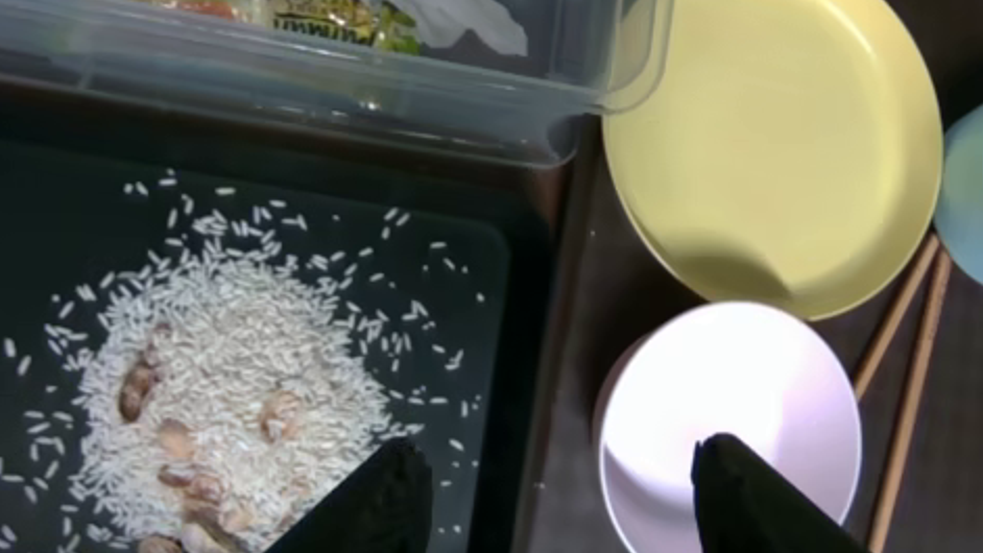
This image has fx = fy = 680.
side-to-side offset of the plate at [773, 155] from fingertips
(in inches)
From here, 4.3 inches right.

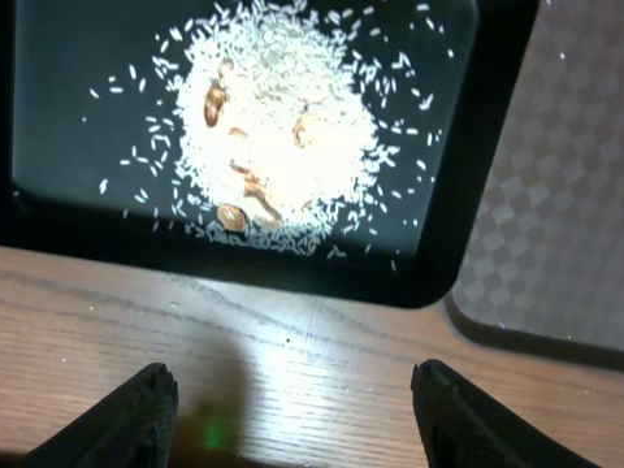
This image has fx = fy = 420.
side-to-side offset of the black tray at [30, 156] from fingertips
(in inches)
From here, 5.8 inches left.

